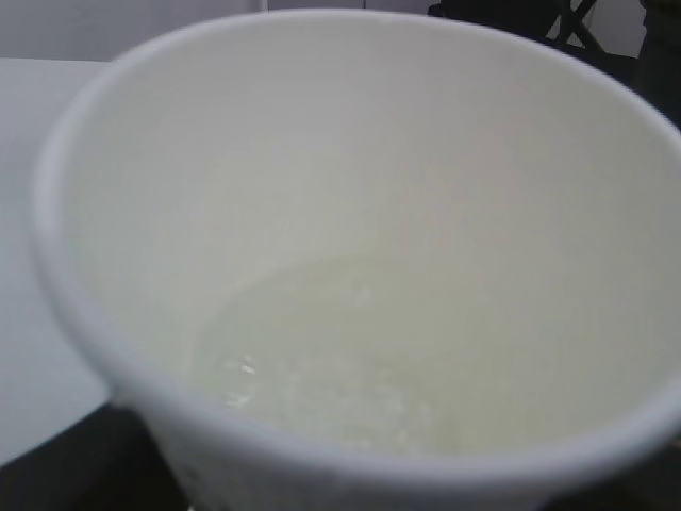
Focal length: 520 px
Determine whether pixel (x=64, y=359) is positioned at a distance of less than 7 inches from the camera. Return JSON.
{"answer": false}

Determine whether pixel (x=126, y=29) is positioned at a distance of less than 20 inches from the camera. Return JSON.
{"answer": false}

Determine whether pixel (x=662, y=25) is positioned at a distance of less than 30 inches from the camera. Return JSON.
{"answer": true}

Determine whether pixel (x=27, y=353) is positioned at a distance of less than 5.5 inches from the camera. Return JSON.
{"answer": false}

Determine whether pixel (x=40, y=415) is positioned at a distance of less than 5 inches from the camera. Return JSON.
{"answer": false}

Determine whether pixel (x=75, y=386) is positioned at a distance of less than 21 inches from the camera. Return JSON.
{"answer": true}

